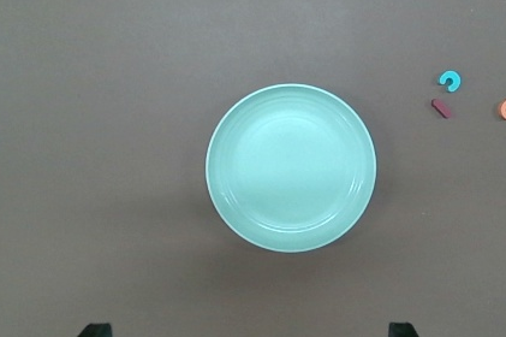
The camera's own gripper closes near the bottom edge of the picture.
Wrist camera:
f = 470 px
Relative to the gripper, the pale mint-green plate at <292, 158> is on the right.
According to the wrist camera, the pale mint-green plate at <292, 158> sits relative to the claw's center line at 26 millimeters up.
The axial distance from the jaws to the pale mint-green plate at <292, 158> is 397 millimeters.
